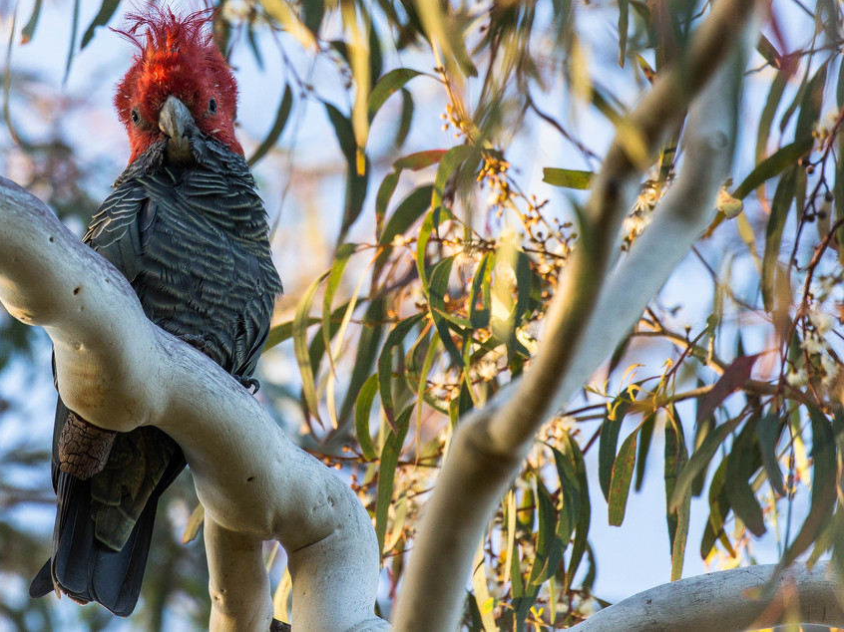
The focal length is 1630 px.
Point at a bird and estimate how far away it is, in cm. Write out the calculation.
Location: (177, 289)
Opposite edges: (106, 605), (212, 13)
Size in pixels = √((212 - 106)² + (605 - 13)²) = 601 px
Actual size ≈ 35.2 cm
Distance = focal length × actual size / size in pixels = 1630 × 35.2 / 601 = 95.5 cm
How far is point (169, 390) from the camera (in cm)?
76.0
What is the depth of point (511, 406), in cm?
61.9
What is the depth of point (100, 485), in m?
0.909
